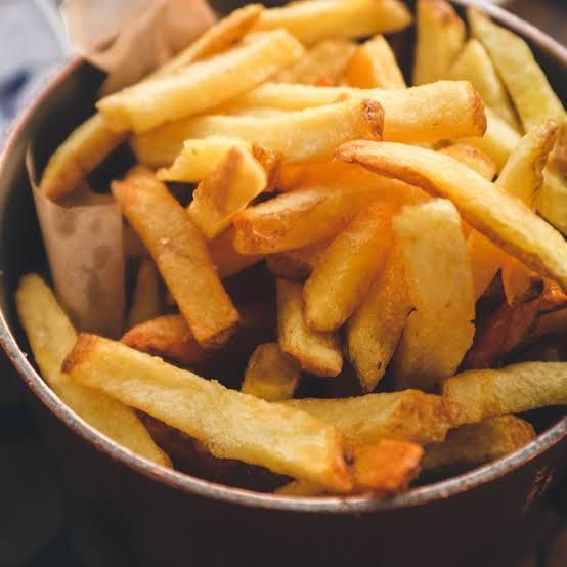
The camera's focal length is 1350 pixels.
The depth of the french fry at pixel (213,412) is 12 in.
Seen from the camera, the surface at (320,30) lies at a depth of 15 in.
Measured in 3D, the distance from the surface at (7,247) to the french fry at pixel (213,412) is 4 in.
